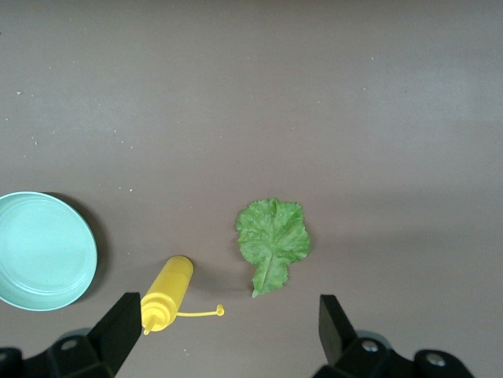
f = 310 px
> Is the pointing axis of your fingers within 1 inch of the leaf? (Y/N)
N
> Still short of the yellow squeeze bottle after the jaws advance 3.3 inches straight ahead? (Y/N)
Y
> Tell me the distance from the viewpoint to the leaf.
It's 19.5 inches away.
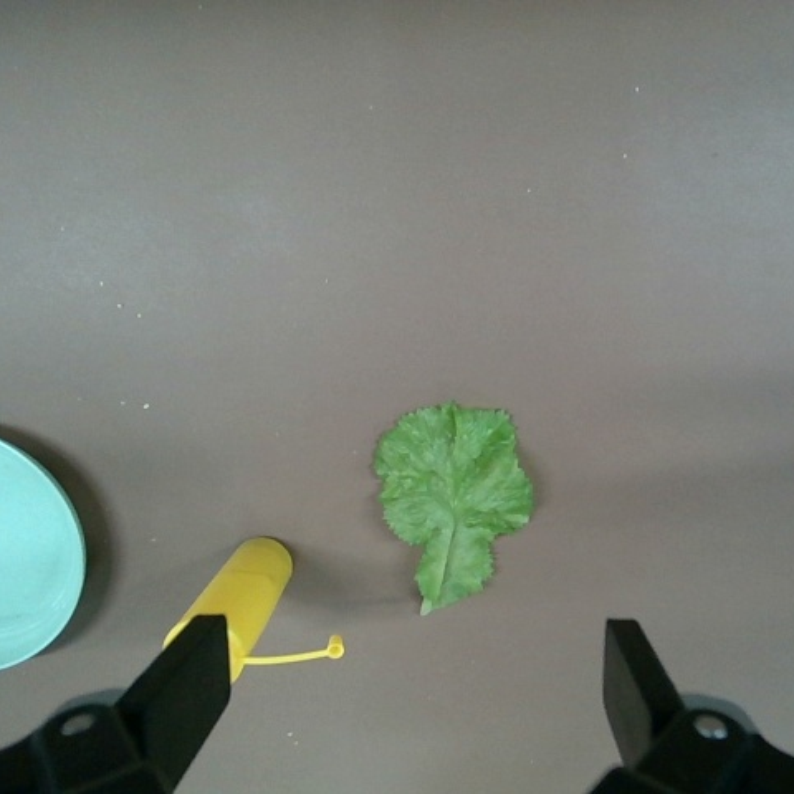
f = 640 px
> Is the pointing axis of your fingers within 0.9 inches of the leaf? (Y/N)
N
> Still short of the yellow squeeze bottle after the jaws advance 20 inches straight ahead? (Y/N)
N
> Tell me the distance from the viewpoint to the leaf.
It's 19.3 inches away.
